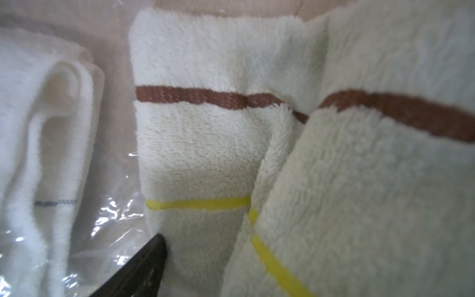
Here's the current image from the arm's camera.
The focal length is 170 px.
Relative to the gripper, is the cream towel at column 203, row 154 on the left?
Yes
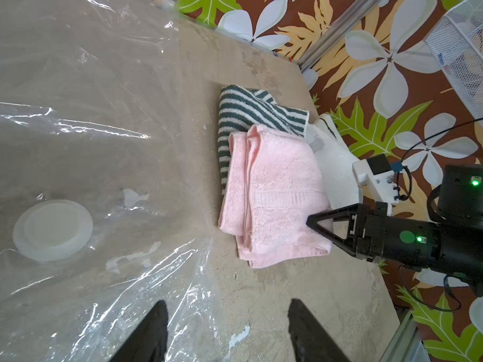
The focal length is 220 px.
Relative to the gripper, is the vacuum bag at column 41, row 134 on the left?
Yes
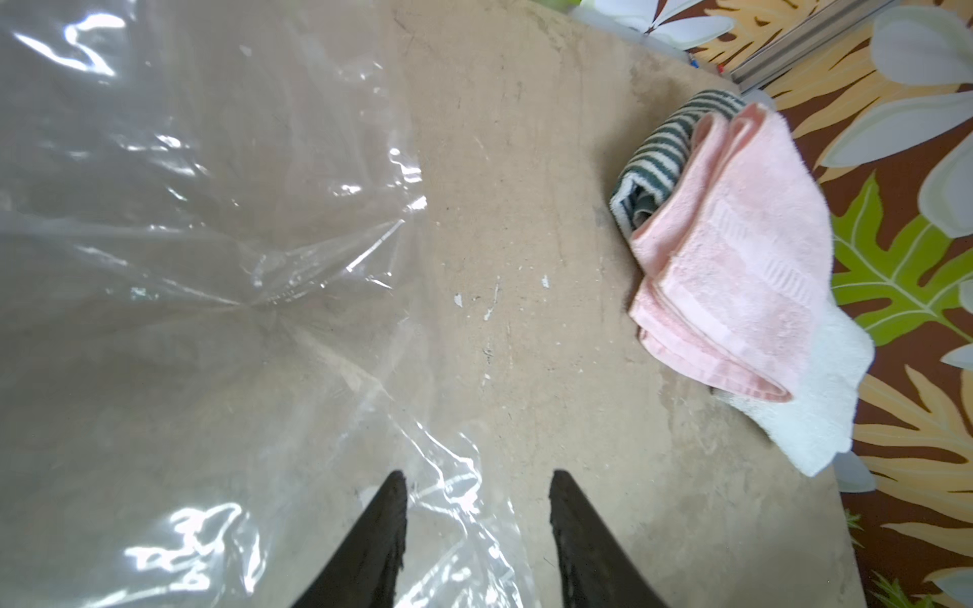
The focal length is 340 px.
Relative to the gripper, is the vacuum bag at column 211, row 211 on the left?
Yes
